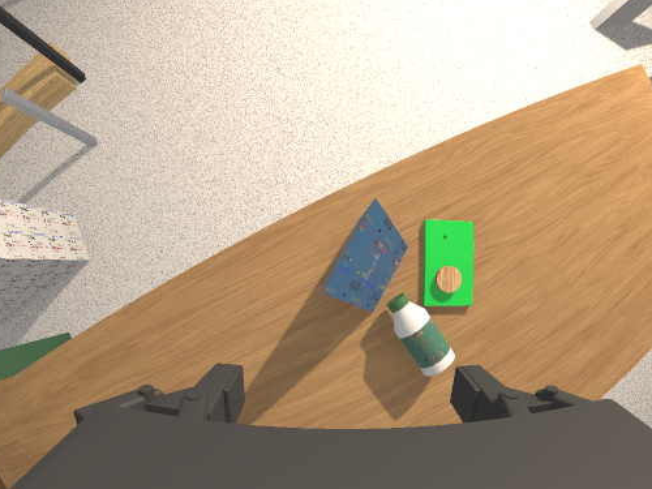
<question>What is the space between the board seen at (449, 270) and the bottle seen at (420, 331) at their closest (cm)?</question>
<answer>approximately 0.9 cm</answer>
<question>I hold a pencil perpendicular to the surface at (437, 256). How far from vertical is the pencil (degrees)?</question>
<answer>approximately 0°</answer>
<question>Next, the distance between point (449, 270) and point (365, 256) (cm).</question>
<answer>approximately 16.9 cm</answer>
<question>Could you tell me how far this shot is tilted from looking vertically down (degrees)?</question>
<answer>approximately 4°</answer>
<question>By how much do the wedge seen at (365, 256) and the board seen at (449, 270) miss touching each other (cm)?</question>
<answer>approximately 2.4 cm</answer>
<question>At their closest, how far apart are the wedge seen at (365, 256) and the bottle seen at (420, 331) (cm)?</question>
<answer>approximately 1.5 cm</answer>
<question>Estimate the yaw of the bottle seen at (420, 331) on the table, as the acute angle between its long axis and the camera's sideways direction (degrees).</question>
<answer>approximately 55°</answer>
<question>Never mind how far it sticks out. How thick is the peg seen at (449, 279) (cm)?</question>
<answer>approximately 3.9 cm</answer>
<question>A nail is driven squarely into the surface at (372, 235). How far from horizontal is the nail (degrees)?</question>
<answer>approximately 27°</answer>
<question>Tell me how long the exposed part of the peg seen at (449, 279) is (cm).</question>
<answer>approximately 0.9 cm</answer>
